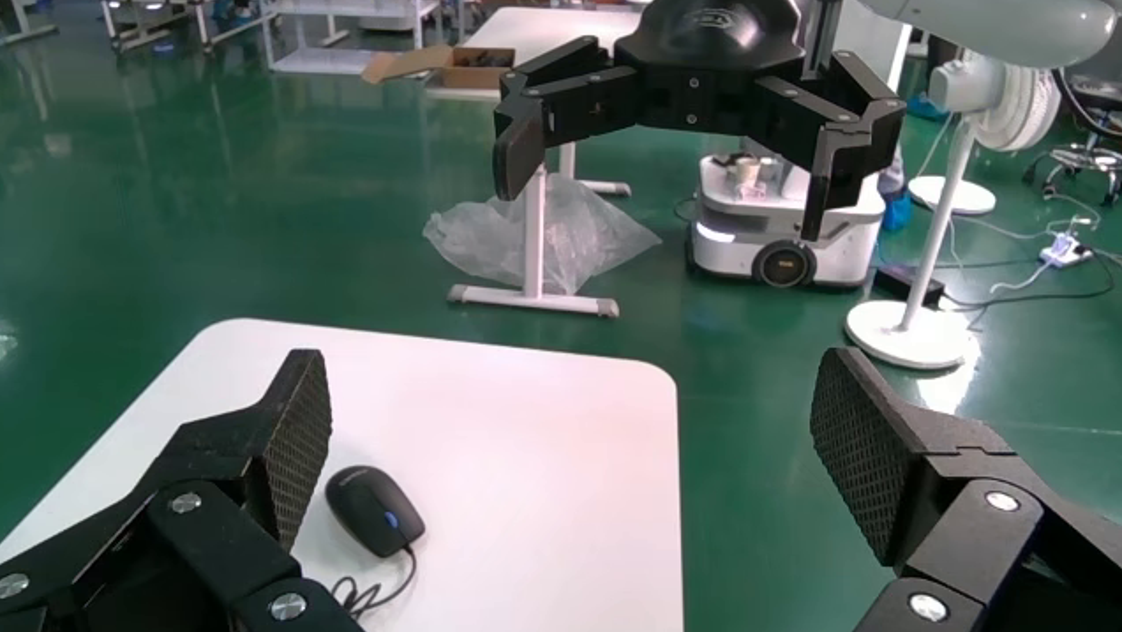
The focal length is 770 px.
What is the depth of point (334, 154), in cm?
337.8
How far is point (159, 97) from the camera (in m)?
3.938
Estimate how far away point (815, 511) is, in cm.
164.2
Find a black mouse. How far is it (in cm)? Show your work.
Location: (378, 516)
Opposite edges: (342, 470), (401, 546)
Apparent size = √((401 - 342)² + (546 - 470)²) = 96 px
Real size ≈ 7.9 cm
Depth = focal length × real size / apparent size = 770 × 7.9 / 96 = 63.4 cm
